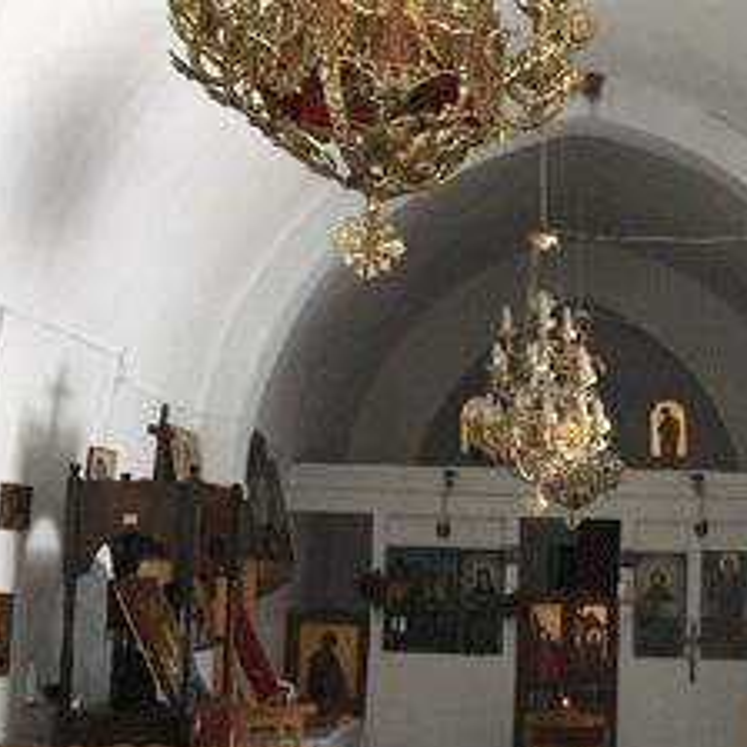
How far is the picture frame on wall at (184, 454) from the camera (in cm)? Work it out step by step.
Edges: (180, 427), (185, 481)
True size ≈ 35.5 cm
Size in pixels = √((185 − 180)² + (481 − 427)²) = 54 px
Focal length ≈ 1530 px
Depth = focal length × true size / size in pixels = 1530 × 35.5 / 54 = 1005.8 cm
